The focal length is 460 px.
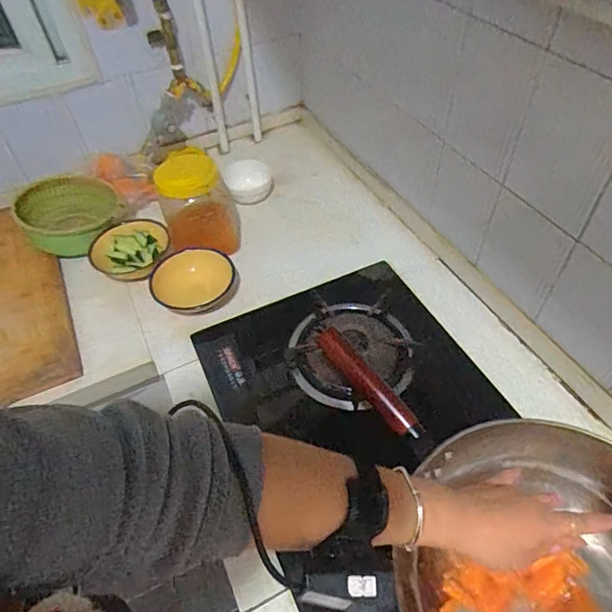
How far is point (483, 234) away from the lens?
0.829m

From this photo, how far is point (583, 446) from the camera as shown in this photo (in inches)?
20.34

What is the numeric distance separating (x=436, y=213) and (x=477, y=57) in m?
0.292

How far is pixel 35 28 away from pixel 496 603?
1.936 m

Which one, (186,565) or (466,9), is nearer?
(186,565)

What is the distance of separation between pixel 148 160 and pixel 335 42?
0.581 m

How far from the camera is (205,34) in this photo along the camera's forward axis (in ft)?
3.353

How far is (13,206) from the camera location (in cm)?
104.0

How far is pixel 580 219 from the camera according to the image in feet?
2.084

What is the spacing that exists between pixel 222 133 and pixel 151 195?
0.965 feet

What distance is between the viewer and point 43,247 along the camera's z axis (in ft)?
3.185

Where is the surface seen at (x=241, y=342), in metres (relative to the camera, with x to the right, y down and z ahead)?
(-0.116, 0.066, 0.834)

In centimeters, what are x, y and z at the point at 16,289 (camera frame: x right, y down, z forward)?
(-56.0, -3.1, 89.8)

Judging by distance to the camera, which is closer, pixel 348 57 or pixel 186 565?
pixel 186 565

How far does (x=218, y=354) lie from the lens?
81.8cm

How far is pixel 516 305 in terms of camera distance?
0.800 meters

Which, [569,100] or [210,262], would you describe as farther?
[210,262]

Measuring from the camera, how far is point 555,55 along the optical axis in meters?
0.579

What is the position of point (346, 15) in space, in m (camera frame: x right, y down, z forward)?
(0.105, -0.753, 1.201)

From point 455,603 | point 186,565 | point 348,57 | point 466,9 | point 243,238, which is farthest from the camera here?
point 348,57

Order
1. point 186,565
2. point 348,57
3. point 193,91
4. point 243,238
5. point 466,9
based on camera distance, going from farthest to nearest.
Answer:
point 348,57 > point 193,91 > point 243,238 > point 466,9 > point 186,565

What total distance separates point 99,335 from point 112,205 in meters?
0.345

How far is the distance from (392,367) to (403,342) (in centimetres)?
4.7
